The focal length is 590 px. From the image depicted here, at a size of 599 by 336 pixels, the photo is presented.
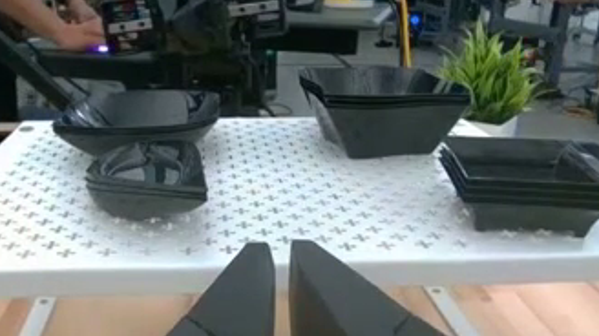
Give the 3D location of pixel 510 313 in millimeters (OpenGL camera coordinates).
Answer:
(154, -107, -458)

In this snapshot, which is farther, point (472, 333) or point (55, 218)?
point (472, 333)

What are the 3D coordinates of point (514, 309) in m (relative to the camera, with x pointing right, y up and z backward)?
(0.159, -0.106, -0.464)

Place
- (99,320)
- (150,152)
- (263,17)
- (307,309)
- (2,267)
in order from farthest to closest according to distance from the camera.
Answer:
(263,17) → (99,320) → (150,152) → (2,267) → (307,309)

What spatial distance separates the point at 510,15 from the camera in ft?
17.209

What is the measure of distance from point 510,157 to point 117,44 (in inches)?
16.19

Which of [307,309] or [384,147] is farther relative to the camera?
[384,147]

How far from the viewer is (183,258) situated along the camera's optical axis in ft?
0.742

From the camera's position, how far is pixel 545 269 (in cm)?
24.6

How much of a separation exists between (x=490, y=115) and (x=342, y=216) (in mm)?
489

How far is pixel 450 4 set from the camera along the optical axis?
5.333 meters

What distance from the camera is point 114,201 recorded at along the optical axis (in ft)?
0.815

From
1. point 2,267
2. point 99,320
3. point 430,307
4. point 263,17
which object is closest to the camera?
point 2,267

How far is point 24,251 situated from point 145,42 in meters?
0.387

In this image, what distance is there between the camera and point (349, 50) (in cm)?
106.4

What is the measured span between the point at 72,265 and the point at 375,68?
0.850 ft

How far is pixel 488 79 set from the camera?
70.3 centimetres

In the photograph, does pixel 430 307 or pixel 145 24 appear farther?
pixel 145 24

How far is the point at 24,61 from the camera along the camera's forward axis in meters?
0.683

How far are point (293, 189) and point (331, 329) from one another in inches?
8.84

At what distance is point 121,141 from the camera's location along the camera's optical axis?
301 millimetres

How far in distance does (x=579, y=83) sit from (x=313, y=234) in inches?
203.19

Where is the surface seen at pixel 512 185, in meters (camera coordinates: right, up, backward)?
(0.086, -0.007, -0.254)
